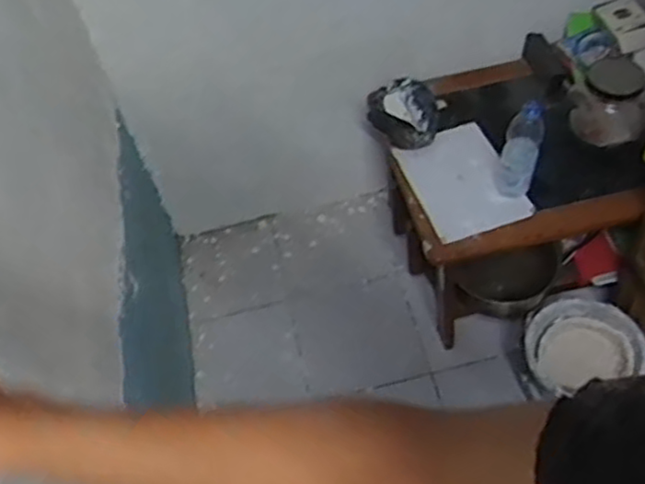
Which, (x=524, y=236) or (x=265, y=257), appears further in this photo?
(x=265, y=257)

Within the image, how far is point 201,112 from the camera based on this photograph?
1.821 meters

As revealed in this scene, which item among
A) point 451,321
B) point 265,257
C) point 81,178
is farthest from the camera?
point 265,257

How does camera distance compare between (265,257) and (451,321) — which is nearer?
(451,321)

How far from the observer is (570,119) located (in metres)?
1.470

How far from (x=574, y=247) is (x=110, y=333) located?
0.990m

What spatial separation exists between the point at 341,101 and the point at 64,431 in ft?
4.893

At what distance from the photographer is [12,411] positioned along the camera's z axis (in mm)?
354

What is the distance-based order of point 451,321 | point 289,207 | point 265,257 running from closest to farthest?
1. point 451,321
2. point 265,257
3. point 289,207

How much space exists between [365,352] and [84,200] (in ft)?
2.709

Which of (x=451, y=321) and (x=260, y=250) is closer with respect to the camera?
(x=451, y=321)

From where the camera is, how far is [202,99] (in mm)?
1793

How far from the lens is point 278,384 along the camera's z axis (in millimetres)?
1661

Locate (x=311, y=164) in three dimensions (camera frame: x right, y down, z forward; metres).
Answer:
(-0.030, -0.211, 1.929)

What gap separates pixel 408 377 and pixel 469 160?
0.533 m

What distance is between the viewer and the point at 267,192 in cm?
198.6

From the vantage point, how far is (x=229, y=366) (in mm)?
1677

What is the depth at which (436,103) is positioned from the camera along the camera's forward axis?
1.560 metres

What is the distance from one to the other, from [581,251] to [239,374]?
2.689 feet

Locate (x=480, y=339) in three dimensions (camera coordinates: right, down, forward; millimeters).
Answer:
(365, 224, 1648)

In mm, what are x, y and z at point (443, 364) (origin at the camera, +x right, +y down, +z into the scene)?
(282, 287, 1670)

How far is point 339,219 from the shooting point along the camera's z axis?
72.66 inches

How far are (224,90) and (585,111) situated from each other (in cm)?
84.9
